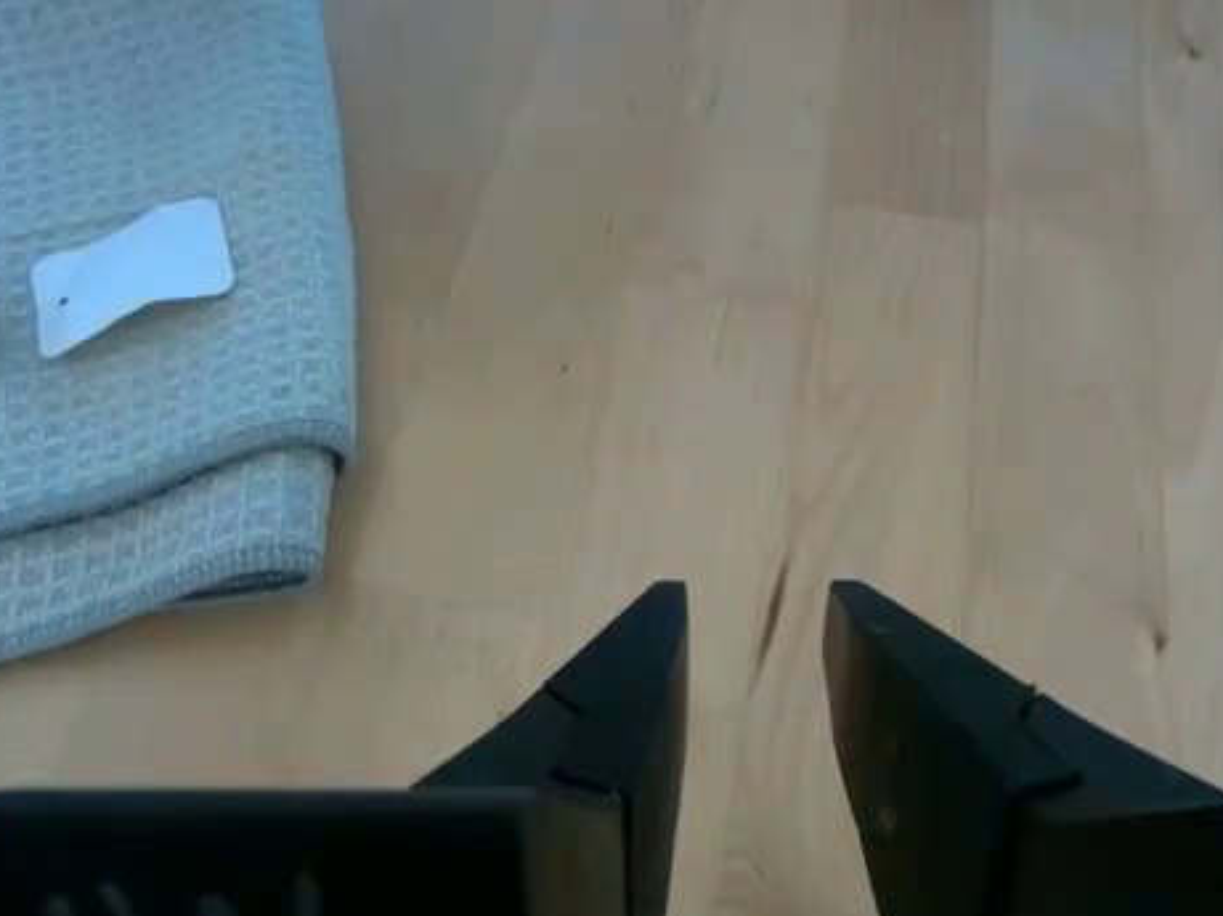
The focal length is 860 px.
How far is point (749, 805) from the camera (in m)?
0.181
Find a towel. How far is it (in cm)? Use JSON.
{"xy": [59, 495], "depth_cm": 20.3}
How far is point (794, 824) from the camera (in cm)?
17.9
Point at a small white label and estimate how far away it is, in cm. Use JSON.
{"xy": [160, 261], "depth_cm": 22.5}
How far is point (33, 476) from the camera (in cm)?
20.6
